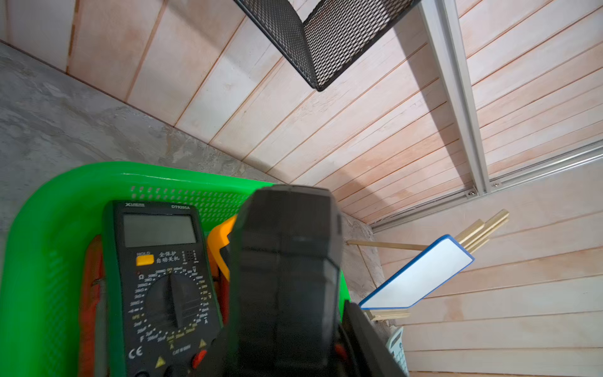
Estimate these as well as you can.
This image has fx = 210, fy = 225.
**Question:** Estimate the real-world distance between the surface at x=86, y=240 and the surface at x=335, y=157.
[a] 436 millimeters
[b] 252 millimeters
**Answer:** [a] 436 millimeters

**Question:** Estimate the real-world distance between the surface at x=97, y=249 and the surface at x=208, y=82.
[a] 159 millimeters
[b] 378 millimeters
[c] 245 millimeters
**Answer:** [c] 245 millimeters

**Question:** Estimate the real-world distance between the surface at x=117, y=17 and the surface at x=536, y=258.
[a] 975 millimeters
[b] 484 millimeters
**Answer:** [a] 975 millimeters

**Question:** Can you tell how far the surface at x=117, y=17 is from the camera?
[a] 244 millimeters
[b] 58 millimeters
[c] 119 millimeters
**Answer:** [a] 244 millimeters

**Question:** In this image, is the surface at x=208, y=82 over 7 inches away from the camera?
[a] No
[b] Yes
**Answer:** [b] Yes

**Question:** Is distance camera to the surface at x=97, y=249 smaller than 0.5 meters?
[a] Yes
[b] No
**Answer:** [a] Yes

